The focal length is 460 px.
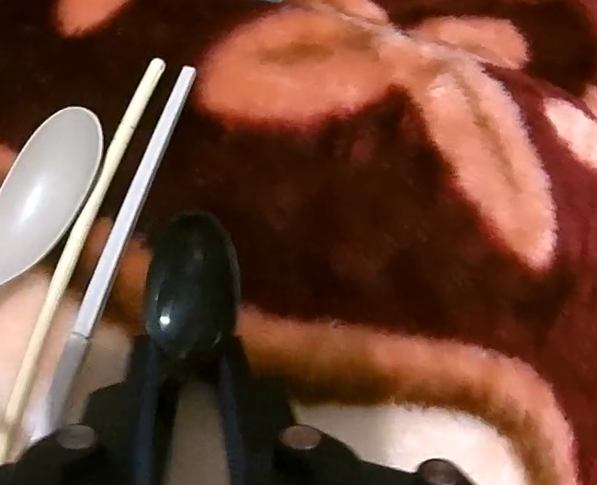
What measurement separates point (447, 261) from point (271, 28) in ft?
0.325

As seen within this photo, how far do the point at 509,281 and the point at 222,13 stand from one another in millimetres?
137

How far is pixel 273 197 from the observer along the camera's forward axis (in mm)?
135

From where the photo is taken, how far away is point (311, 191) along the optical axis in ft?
0.455

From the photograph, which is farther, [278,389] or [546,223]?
[546,223]

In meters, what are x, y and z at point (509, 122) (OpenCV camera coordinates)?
(0.083, -0.044, 0.161)

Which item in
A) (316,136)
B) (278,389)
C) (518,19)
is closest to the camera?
(278,389)

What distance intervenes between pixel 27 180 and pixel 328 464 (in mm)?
110

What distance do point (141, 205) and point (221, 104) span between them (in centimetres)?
4.2

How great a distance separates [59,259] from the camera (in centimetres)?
11.8

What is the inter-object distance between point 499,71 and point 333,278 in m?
0.117

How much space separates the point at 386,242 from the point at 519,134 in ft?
0.248

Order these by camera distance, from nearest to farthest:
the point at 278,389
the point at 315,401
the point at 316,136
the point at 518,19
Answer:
the point at 278,389
the point at 315,401
the point at 316,136
the point at 518,19

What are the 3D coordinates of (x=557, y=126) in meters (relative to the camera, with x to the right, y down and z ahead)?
(0.112, -0.046, 0.169)

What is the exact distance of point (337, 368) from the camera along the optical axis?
127 mm

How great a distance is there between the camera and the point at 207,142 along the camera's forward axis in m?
0.136

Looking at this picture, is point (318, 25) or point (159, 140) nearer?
point (159, 140)

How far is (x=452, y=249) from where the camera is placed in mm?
144

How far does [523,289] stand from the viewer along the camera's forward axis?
0.146 meters

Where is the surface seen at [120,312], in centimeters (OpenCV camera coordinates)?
(-4.8, 2.0, 11.8)

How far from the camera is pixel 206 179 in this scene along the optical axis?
0.435 feet

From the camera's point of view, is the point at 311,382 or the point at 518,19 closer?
the point at 311,382

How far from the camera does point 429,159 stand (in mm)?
150
